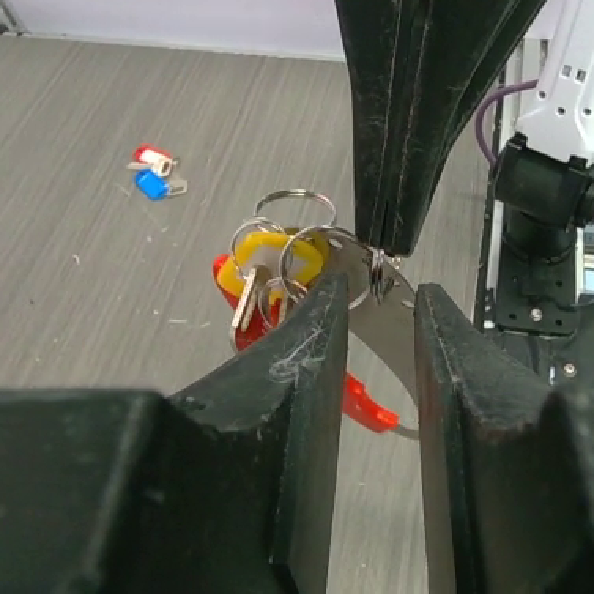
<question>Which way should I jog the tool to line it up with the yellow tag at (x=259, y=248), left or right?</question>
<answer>Left</answer>
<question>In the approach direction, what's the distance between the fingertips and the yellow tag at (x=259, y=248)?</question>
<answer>1.6 cm</answer>
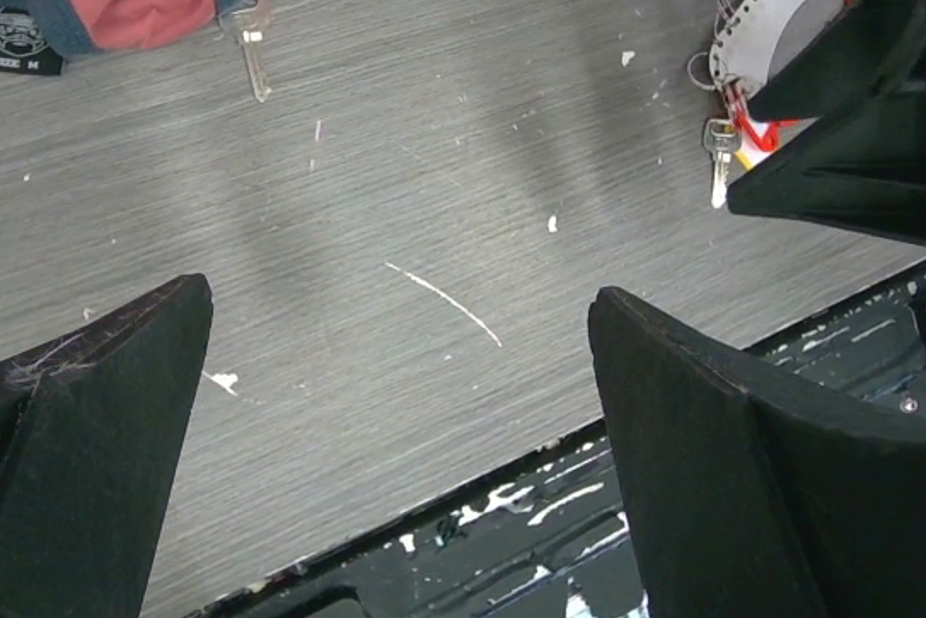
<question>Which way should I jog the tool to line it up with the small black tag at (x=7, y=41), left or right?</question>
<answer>Left</answer>
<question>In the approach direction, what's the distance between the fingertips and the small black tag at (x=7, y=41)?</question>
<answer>15.6 cm</answer>
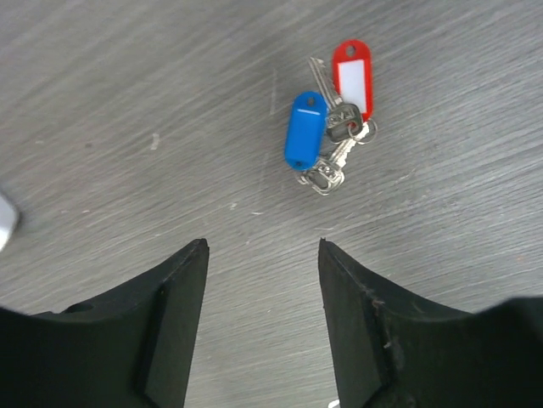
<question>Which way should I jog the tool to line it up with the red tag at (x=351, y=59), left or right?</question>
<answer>Right</answer>
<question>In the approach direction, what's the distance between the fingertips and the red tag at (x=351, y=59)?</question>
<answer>10.6 cm</answer>
